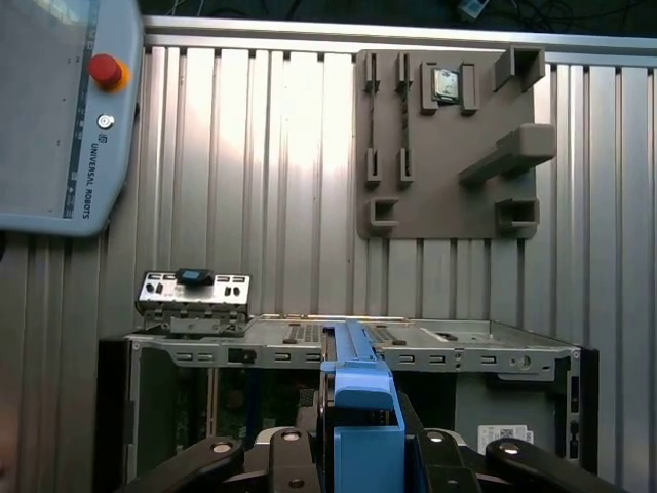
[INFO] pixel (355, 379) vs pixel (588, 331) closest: pixel (355, 379)
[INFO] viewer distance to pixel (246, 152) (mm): 462
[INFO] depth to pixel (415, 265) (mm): 463
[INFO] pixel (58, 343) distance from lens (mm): 446
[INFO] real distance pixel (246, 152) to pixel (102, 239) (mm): 190
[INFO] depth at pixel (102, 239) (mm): 454
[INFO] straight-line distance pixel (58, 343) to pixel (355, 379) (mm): 448
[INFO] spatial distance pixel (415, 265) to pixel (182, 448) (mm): 320
